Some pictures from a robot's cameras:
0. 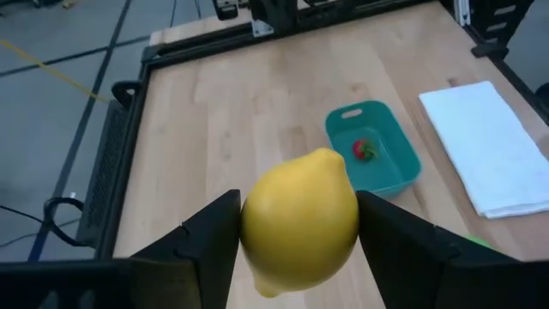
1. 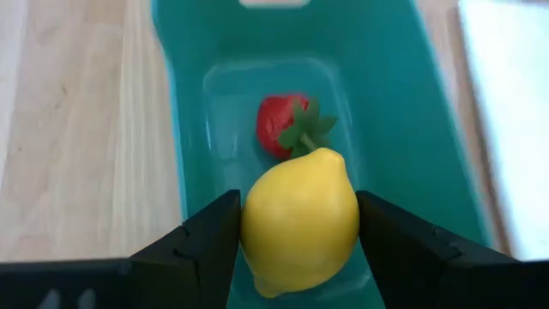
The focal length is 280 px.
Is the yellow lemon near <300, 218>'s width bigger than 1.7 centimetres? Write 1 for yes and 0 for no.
1
